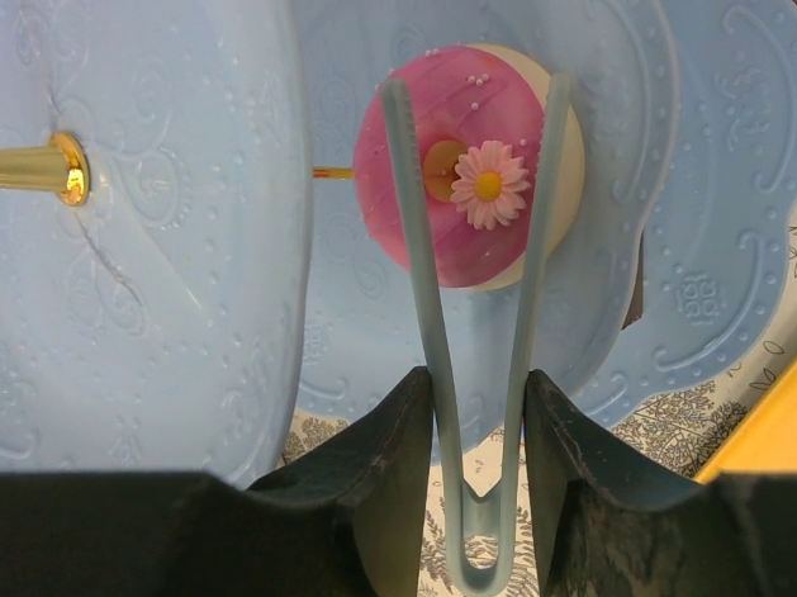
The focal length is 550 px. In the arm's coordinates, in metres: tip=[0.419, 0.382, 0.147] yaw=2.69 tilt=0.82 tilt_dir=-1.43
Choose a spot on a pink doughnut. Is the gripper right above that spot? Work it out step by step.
Pink doughnut: pixel (478, 107)
Going straight down, the gripper lands at: (516, 356)
Offset right in the image ≈ 0.007 m, ignoring height (the point only appears left of the landing spot because of the viewpoint)
Offset up in the image ≈ 0.068 m
Image right, in the arm's axes = (cos(yaw), sin(yaw)) = (cos(2.69), sin(2.69)) = (-0.900, 0.436)
Image up, in the arm's axes = (-sin(yaw), cos(yaw)) = (-0.436, -0.900)
Move = offset right × image right + offset up × image up = 0.007 × (-0.900, 0.436) + 0.068 × (-0.436, -0.900) = (-0.036, -0.058) m
Goal = tip + move = (0.419, 0.382) + (-0.036, -0.058) = (0.383, 0.324) m
Distance to move = √((-0.036)² + (-0.058)²) = 0.068 m
Lined up (within 0.02 m)? 0.068 ≥ 0.02, so no
